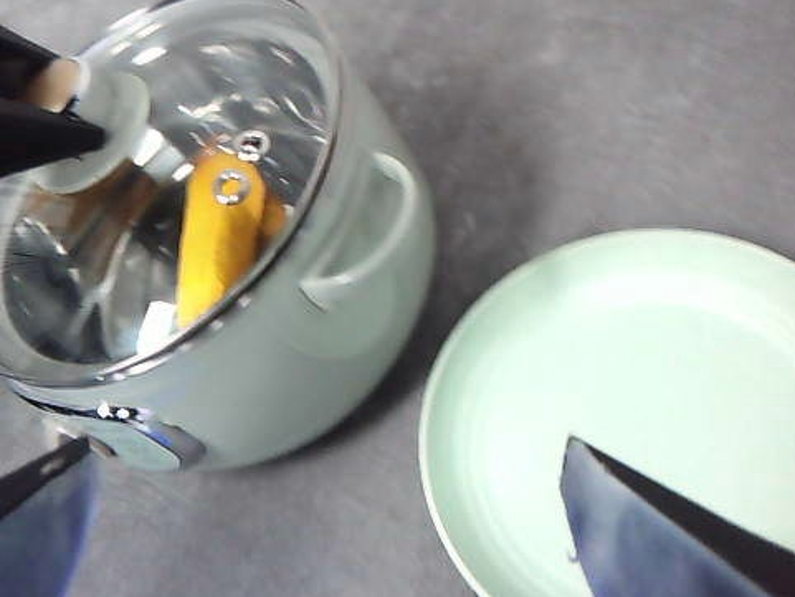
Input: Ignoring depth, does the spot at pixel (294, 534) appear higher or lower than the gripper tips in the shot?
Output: Lower
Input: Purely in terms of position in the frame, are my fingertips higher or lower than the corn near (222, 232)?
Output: Lower
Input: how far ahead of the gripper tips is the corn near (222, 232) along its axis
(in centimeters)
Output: 28.3 cm
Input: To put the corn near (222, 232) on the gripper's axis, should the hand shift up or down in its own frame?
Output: Down
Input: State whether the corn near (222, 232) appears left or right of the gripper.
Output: Left
